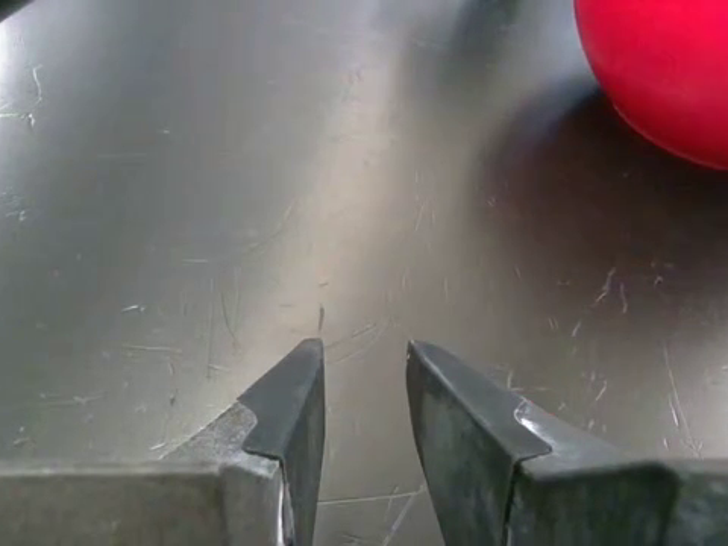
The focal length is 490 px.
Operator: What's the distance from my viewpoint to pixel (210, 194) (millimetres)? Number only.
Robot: 221
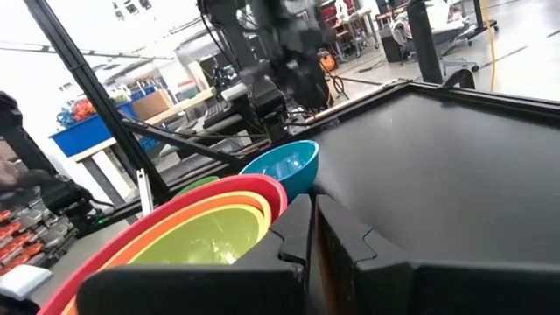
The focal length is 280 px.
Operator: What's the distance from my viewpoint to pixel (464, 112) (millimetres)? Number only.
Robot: 491
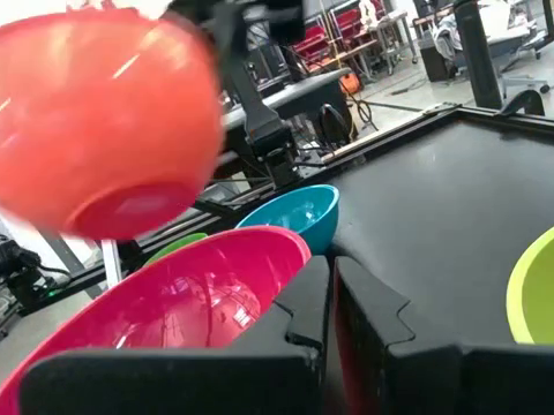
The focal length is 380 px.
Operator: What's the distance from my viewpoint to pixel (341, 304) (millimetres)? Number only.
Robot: 86
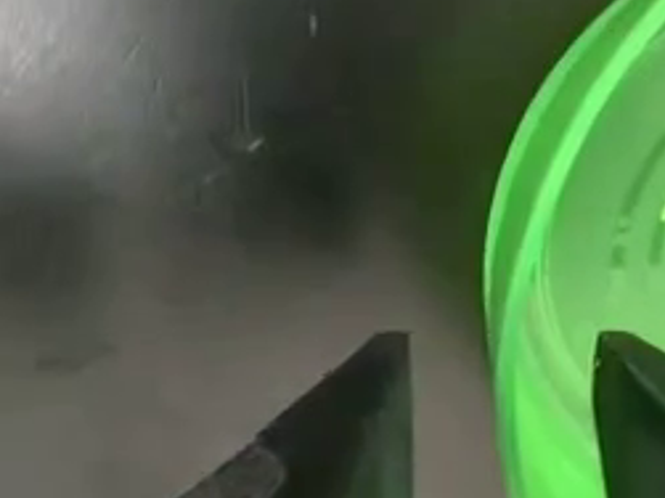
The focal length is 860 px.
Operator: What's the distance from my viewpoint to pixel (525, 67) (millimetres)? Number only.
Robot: 118
